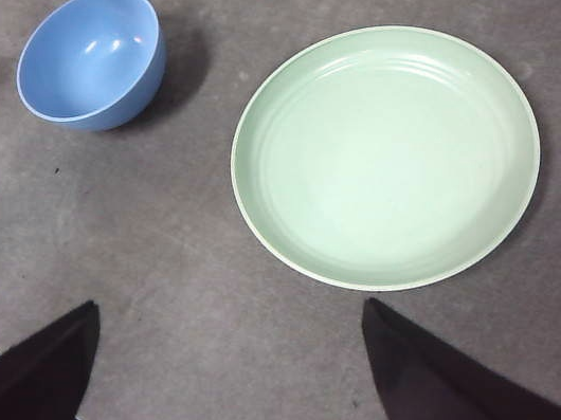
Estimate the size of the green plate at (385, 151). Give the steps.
Actual size ≈ 19.9 cm
Edges: (233, 184), (537, 133)
Size in pixels = √((537 - 233)² + (184 - 133)²) = 308 px
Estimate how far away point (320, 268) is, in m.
0.320
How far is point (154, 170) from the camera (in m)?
0.404
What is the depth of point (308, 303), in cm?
32.7
